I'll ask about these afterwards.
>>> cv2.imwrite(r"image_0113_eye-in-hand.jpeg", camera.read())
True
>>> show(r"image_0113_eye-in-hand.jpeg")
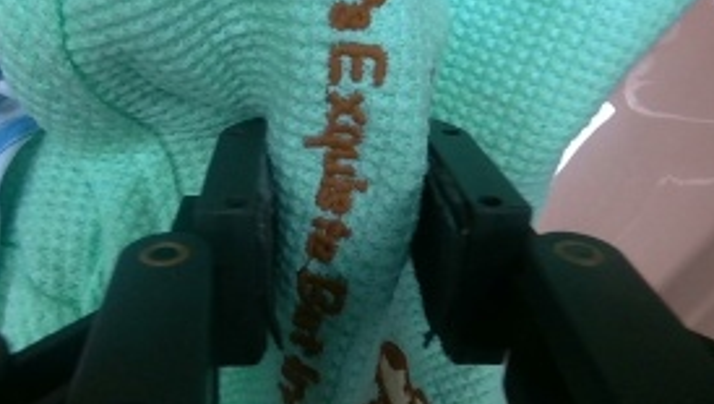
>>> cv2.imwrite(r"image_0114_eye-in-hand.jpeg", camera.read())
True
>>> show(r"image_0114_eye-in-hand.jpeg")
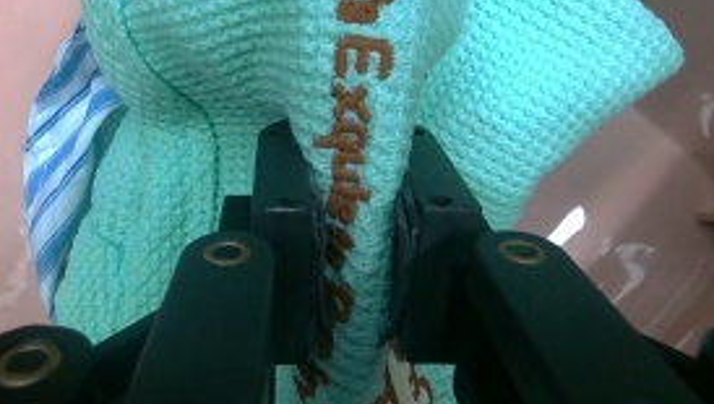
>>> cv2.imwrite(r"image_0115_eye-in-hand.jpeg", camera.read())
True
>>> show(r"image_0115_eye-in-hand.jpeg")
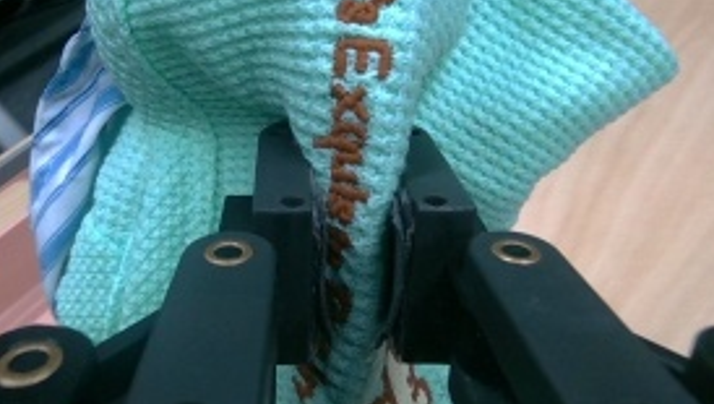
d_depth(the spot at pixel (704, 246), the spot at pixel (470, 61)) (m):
0.228
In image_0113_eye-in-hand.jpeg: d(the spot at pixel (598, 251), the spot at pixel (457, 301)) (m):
0.019
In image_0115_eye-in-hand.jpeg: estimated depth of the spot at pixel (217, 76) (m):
0.098
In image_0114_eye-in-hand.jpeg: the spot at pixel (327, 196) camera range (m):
0.090
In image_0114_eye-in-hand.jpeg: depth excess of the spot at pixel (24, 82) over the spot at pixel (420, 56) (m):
0.074
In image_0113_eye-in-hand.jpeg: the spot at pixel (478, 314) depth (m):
0.082
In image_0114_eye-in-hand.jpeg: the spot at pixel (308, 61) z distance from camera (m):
0.087
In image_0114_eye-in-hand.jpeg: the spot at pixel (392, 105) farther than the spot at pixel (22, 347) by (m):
0.029
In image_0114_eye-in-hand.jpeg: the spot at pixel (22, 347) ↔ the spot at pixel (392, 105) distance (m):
0.060
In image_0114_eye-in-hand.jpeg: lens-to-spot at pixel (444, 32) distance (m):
0.096
